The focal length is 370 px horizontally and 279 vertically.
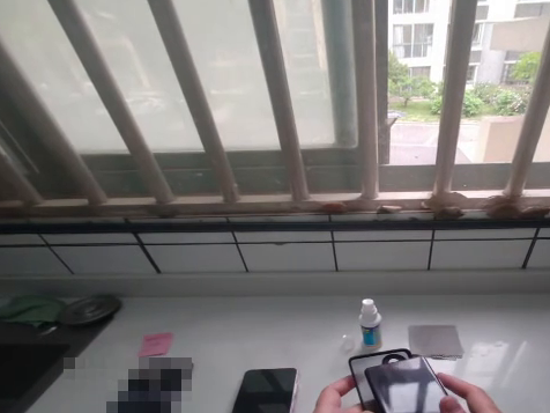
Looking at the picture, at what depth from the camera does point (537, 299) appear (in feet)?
1.674

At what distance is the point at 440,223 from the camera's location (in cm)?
49.8

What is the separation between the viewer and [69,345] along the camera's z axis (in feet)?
1.958

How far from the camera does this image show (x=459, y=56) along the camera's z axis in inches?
15.70

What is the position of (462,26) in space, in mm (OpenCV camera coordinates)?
(193, -245, 386)

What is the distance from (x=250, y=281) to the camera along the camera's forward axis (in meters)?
0.636

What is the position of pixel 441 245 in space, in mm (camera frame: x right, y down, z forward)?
(257, 79, 530)

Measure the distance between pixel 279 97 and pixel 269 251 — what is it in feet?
0.970

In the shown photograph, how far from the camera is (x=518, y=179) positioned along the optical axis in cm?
45.7

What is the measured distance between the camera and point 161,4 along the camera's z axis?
0.459 m

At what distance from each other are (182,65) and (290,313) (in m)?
0.459

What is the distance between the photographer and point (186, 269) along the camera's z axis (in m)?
0.657

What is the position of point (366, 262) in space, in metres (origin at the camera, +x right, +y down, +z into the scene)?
(0.146, 0.119, 0.571)

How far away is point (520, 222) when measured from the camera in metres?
0.472
